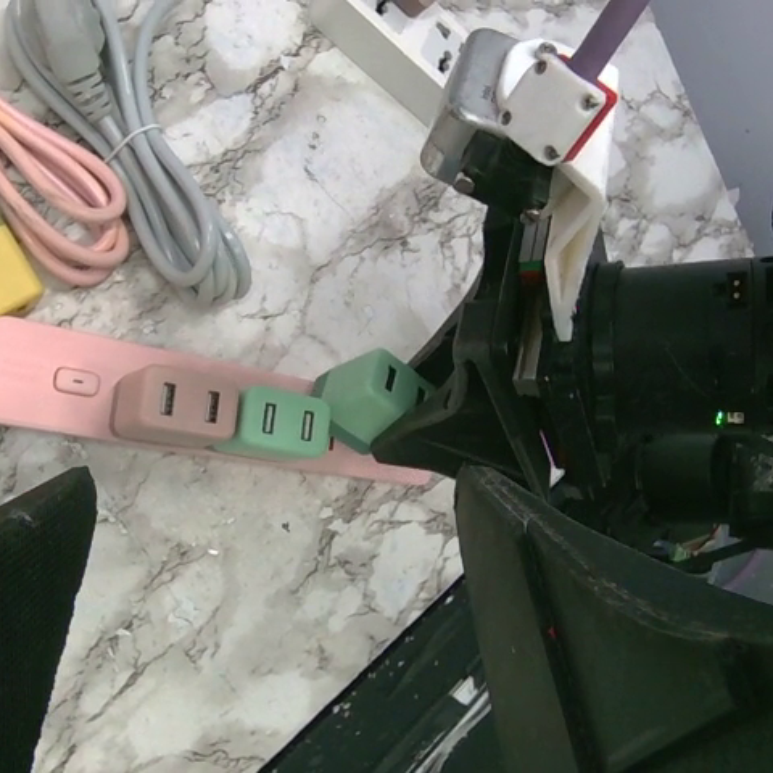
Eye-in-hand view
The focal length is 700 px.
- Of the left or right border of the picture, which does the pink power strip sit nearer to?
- left
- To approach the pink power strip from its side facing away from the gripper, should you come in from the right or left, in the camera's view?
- left
